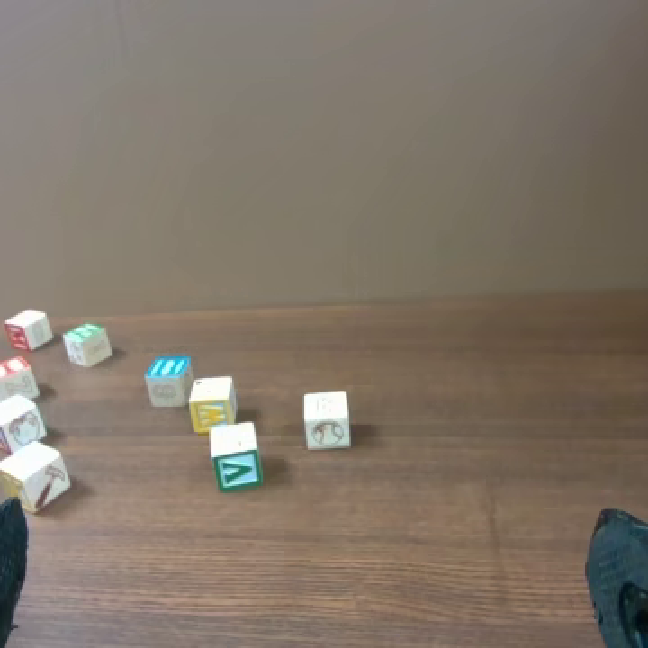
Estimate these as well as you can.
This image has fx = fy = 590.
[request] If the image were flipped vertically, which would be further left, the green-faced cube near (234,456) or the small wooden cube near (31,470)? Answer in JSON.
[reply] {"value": "the small wooden cube"}
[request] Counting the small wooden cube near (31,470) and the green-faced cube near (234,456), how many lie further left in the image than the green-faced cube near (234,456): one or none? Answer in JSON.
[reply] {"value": "one"}
